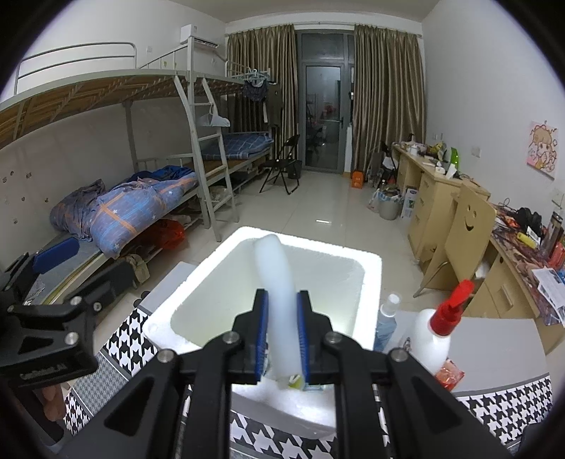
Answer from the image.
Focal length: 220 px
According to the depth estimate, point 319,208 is 2.43 meters from the camera.
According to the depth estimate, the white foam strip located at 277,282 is 0.13 meters from the camera.
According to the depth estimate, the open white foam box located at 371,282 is 0.19 meters from the camera.
